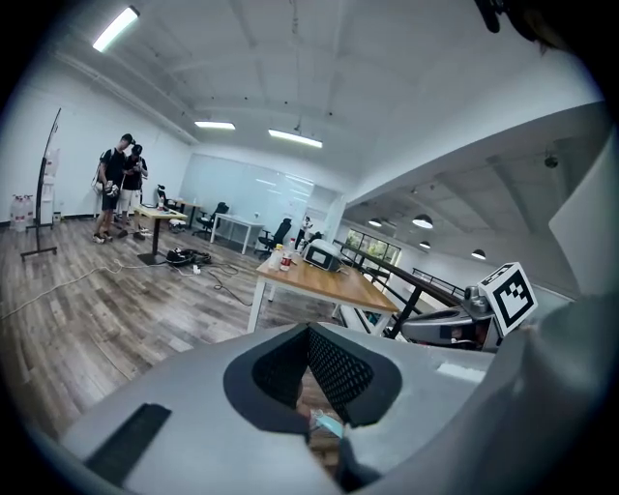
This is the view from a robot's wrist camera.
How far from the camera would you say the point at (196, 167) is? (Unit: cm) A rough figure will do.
377 centimetres
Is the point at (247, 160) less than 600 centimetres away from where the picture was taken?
yes
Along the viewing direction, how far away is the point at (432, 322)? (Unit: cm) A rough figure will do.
15 centimetres
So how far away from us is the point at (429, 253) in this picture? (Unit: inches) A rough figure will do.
254 inches
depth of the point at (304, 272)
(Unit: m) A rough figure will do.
1.10 metres
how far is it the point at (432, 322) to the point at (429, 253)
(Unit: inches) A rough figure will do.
348 inches
